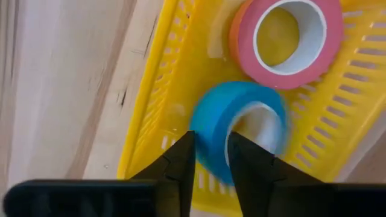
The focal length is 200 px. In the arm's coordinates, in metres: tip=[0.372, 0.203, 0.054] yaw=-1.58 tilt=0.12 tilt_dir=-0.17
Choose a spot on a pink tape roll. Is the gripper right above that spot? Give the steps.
Pink tape roll: pixel (289, 39)
Going straight down, the gripper lands at: (212, 144)
Error right in the image ≈ 0.055 m
Error up in the image ≈ 0.061 m
Image right, in the arm's axes = (cos(yaw), sin(yaw)) = (cos(-1.58), sin(-1.58)) = (-0.009, -1.000)
Image up, in the arm's axes = (-sin(yaw), cos(yaw)) = (1.000, -0.009)
Move = error right × image right + error up × image up = 0.055 × (-0.009, -1.000) + 0.061 × (1.000, -0.009) = (0.061, -0.056) m
New position = tip + move = (0.372, 0.203) + (0.061, -0.056) = (0.433, 0.147) m
Length of the move = √(0.061² + (-0.056)²) = 0.083 m
Lined up (within 0.02 m)? 0.083 ≥ 0.02, so no
